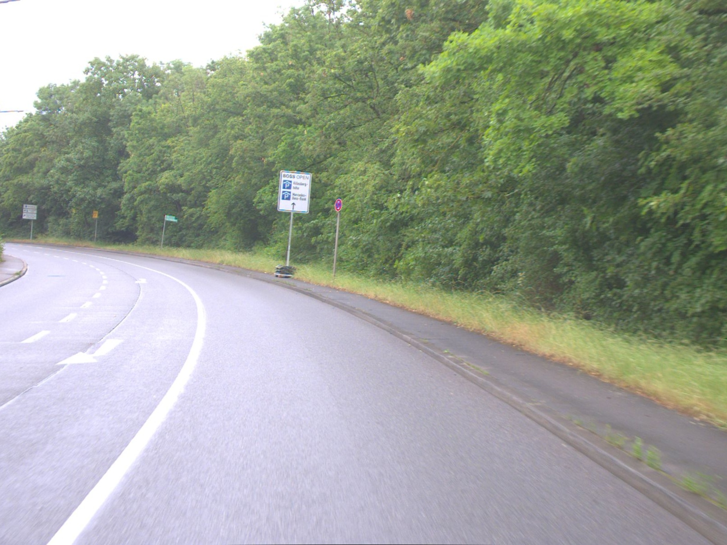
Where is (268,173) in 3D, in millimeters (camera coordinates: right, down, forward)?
(-4680, -4809, 76356)

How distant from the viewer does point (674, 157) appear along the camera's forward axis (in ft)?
70.0

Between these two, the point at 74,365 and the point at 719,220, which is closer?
the point at 74,365

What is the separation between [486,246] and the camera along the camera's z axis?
39.6 meters

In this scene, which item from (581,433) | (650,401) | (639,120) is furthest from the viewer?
(639,120)

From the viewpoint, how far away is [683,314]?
22.5 m

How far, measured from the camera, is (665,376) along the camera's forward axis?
15404mm

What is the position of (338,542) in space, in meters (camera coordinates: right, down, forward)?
(-0.13, 1.38, 8.06)

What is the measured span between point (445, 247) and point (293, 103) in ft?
113

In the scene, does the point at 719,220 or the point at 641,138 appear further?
the point at 641,138

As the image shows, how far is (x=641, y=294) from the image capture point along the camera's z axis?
23628mm

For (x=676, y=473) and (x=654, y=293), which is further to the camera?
(x=654, y=293)

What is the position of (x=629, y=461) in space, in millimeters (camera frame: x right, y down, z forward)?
(1767, 1251, 10376)

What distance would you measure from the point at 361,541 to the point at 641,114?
44.0ft

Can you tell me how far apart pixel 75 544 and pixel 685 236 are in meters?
15.6

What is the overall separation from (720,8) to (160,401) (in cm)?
993

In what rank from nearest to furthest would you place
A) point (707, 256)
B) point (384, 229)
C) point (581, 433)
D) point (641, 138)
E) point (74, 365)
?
point (581, 433), point (74, 365), point (707, 256), point (641, 138), point (384, 229)

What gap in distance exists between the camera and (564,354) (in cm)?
2013

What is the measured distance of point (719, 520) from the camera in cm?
817

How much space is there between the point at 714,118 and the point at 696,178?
2.62 meters

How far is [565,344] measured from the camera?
2043cm

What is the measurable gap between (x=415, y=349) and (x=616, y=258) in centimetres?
543

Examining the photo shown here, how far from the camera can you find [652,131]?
71.5 feet
